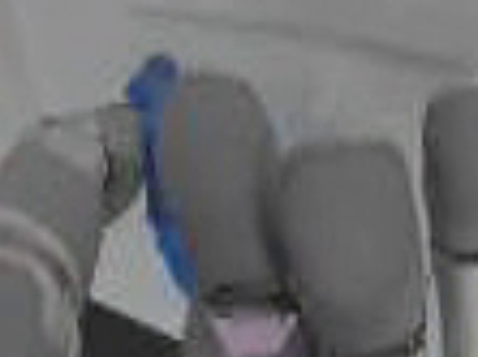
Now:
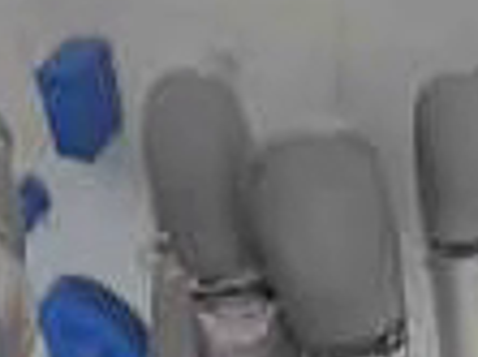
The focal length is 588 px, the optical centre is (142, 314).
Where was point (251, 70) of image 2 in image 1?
out of view
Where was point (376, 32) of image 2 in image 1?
out of view
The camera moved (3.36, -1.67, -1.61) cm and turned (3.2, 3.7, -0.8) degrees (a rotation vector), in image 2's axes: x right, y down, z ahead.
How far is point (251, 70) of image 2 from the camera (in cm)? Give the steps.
Same point in image 1: out of view, so can't triangulate
Depth ≈ 12.3 cm
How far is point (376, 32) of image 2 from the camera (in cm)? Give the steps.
Same point in image 1: out of view, so can't triangulate
Depth ≈ 11.1 cm
